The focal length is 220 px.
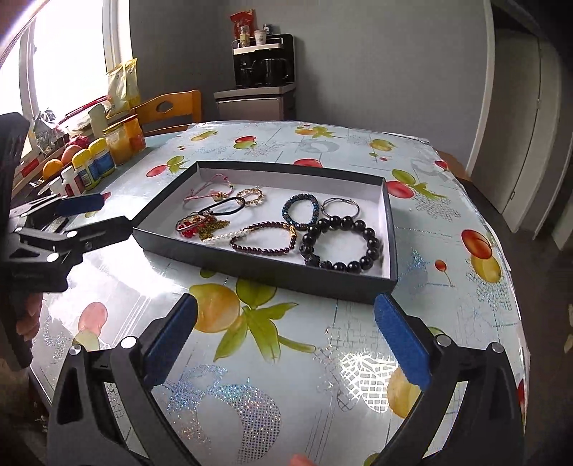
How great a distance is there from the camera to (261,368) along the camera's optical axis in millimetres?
147

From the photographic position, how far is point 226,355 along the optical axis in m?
0.15

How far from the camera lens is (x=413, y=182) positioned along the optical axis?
0.34 metres

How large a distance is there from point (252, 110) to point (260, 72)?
28.6 centimetres

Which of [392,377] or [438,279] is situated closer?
[392,377]

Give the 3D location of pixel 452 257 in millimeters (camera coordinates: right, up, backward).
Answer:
(208, -27, -212)

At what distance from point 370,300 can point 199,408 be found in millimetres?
168

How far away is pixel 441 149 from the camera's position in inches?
44.83

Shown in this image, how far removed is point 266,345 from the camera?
0.16m

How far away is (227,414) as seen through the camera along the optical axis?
118 mm

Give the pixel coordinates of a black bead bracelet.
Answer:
(340, 244)

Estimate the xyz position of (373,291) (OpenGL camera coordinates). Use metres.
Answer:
(0.074, -0.047, -0.167)

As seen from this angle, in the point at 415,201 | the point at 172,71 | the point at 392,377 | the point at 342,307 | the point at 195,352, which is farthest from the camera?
the point at 172,71

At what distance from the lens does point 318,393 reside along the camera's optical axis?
0.428ft

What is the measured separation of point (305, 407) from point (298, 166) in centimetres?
27.7

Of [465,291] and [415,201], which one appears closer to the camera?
[465,291]

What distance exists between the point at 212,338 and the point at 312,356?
8.5 centimetres

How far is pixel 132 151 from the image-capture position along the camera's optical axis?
525mm
